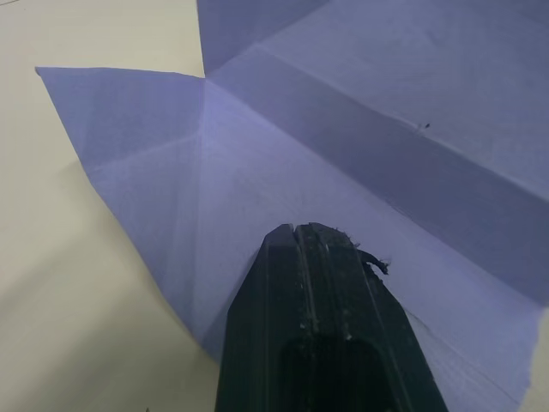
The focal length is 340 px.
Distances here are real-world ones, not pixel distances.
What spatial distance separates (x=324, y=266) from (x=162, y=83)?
0.085m

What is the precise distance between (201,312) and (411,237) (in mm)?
67

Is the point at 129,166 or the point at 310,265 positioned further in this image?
the point at 129,166

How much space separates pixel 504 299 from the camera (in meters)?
0.098

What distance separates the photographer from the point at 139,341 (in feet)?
0.280

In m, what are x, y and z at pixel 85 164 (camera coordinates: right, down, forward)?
(-0.057, -0.012, 0.100)

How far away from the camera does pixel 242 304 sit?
0.066 meters

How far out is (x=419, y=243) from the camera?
105 mm

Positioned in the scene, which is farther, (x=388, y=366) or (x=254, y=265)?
(x=254, y=265)

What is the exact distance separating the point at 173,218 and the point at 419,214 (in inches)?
3.07

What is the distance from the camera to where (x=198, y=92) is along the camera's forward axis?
0.124m

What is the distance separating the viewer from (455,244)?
10.5 centimetres

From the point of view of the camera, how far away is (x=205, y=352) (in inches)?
3.30

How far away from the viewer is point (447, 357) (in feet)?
0.278

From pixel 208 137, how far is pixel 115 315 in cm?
6.5

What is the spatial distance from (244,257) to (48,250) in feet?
0.187

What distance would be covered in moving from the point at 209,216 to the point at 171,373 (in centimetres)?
4.5

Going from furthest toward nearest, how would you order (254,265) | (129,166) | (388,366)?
(129,166)
(254,265)
(388,366)

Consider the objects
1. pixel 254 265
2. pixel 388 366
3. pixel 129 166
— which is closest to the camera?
pixel 388 366

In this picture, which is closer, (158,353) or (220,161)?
(158,353)

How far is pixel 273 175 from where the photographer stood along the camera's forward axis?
116 mm

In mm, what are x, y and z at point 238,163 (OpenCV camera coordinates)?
(-13, -15, 118)

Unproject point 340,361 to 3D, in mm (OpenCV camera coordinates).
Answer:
(11, 26, 55)
